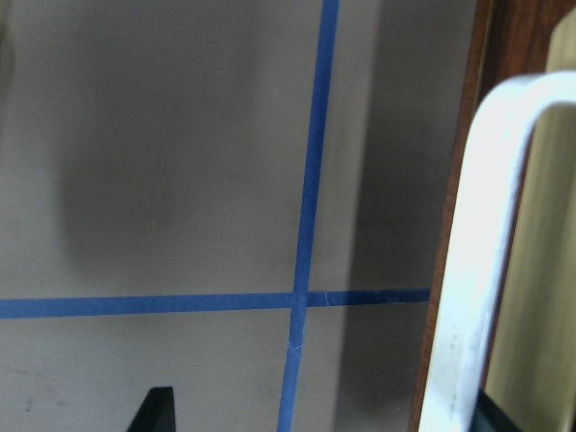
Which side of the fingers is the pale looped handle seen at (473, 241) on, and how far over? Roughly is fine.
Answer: right 4 centimetres
